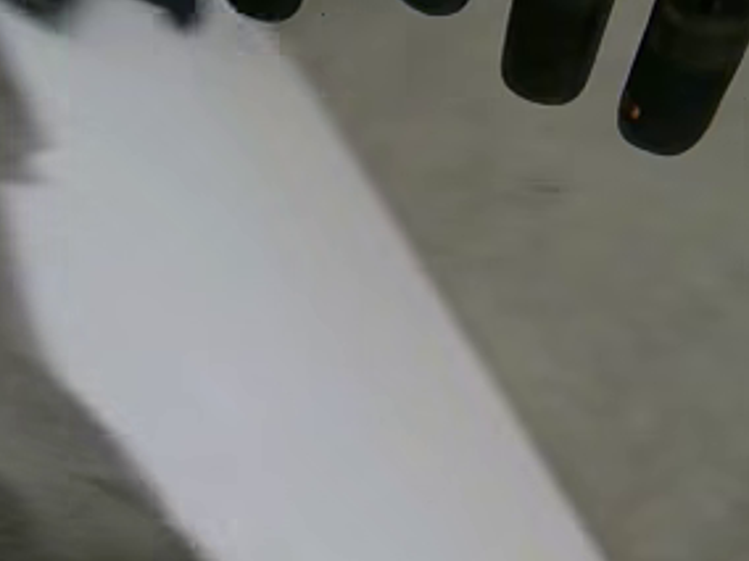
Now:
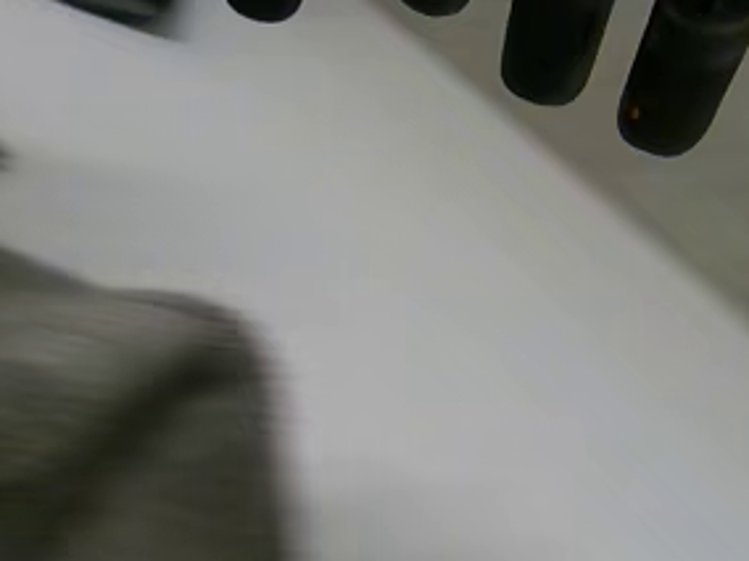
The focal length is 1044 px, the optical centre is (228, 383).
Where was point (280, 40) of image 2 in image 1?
[171, 62]
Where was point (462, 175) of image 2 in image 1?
[301, 234]
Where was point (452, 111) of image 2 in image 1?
[319, 172]
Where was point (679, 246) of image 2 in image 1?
[487, 351]
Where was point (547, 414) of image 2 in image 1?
[278, 473]
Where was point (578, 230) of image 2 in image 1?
[396, 313]
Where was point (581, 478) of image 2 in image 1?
[286, 538]
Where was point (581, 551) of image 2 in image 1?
out of view
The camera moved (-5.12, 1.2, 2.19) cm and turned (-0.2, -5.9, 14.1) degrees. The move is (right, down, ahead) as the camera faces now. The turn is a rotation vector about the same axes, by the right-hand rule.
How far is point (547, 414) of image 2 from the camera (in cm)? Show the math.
Match in image 1: (278, 473)
Lens distortion: small
Without the rotation = (278, 473) rotated by (0.2, 5.9, -14.1) degrees = (406, 442)
Shift in x = 406 - 547 = -141 px
Pixels from centre = 406 - 228 = 178 px
Depth = (focal length * move right - pixels from centre * move ahead) / shift = (1044 * (-5.12) - 178 * 2.19) / (-141) = (-5345.28 - 389.82) / (-141) = -5735.1 / (-141) = 40.7 cm
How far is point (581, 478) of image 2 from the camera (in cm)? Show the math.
Match in image 1: (286, 538)
Lens distortion: small
Without the rotation = (286, 538) rotated by (0.2, 5.9, -14.1) degrees = (430, 504)
Shift in x = 430 - 581 = -151 px
Pixels from centre = 430 - 228 = 202 px
Depth = (focal length * move right - pixels from centre * move ahead) / shift = (1044 * (-5.12) - 202 * 2.19) / (-151) = (-5345.28 - 442.38) / (-151) = -5787.66 / (-151) = 38.3 cm
